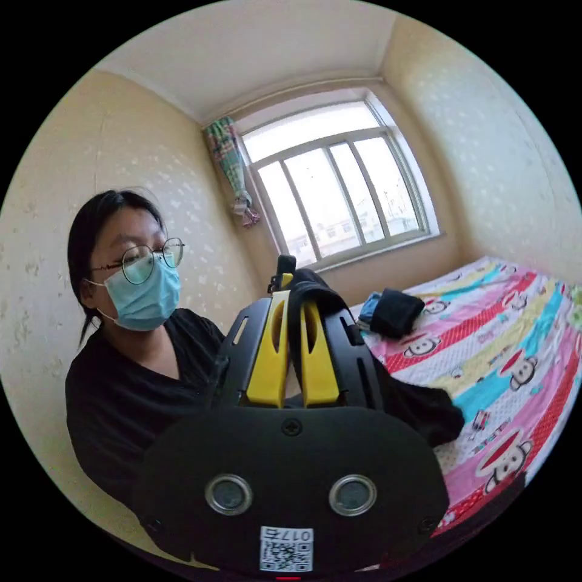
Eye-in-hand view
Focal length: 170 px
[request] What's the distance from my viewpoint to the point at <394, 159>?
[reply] 1602 mm.
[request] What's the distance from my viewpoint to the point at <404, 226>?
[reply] 1863 mm.
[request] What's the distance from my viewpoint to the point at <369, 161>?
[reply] 1690 mm.
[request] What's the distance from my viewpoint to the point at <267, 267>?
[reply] 2149 mm.
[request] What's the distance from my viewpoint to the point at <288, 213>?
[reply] 2064 mm.
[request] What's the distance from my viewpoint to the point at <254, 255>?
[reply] 2113 mm.
